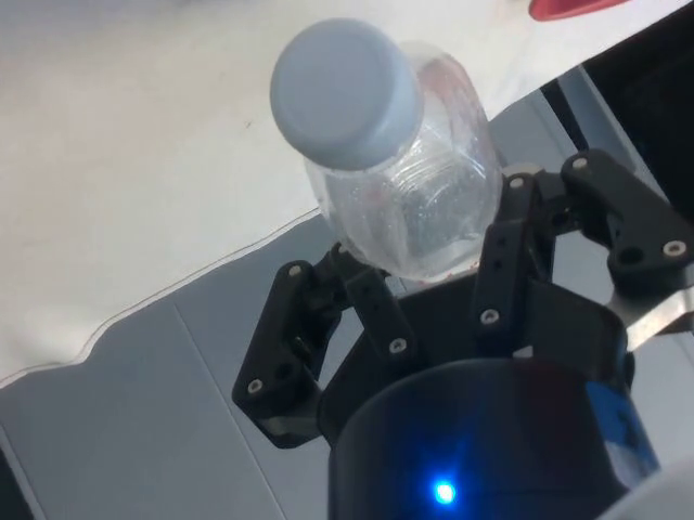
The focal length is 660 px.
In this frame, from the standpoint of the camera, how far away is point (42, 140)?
0.901 ft

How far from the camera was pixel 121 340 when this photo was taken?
1296 millimetres

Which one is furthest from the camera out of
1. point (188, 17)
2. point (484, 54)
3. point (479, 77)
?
point (479, 77)

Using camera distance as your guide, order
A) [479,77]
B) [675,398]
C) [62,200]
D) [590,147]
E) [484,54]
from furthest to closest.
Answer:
[590,147], [675,398], [479,77], [484,54], [62,200]

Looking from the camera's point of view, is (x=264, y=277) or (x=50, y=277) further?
(x=264, y=277)

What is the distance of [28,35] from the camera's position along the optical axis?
213 mm

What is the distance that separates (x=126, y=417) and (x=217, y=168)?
3.313 ft

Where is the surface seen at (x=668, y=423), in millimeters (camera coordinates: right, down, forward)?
(578, 274, 1204)

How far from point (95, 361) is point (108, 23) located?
1.175 meters

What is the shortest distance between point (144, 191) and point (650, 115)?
1.463 m

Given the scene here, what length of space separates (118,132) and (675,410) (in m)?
1.182

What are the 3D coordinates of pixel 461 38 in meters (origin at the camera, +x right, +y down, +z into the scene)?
(0.070, -0.145, 0.412)

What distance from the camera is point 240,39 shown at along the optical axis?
28.1 cm

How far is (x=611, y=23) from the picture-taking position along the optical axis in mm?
562

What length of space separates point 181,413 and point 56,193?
1023 mm

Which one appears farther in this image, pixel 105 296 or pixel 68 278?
pixel 105 296

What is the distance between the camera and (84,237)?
398 millimetres

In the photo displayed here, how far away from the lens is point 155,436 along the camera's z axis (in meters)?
1.280

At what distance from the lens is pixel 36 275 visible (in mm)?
414

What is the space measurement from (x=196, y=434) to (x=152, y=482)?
0.397ft

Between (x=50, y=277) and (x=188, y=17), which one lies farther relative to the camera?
(x=50, y=277)

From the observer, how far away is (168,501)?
1265mm

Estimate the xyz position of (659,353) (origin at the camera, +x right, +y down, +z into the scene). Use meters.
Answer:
(0.567, 0.149, 1.213)
